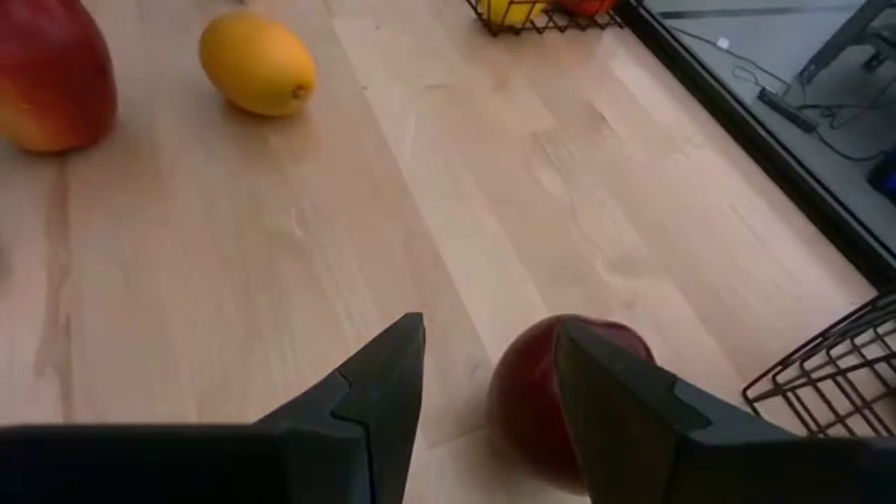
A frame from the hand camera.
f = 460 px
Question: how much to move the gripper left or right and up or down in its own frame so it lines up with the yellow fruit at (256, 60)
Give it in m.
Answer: Left: 0.13 m, up: 0.07 m

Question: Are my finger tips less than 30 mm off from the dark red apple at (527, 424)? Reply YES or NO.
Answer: NO

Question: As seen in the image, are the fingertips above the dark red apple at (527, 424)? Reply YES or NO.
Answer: YES

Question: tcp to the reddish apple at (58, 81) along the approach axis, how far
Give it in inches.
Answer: About 6 in

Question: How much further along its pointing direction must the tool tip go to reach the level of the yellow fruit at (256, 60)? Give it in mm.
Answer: About 196 mm

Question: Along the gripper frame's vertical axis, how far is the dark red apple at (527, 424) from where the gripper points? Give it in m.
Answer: Down: 0.06 m

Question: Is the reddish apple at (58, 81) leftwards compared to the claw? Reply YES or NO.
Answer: YES

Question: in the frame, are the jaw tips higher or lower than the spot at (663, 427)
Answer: Higher

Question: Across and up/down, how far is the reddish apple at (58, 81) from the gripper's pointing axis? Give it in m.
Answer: Left: 0.21 m, up: 0.06 m

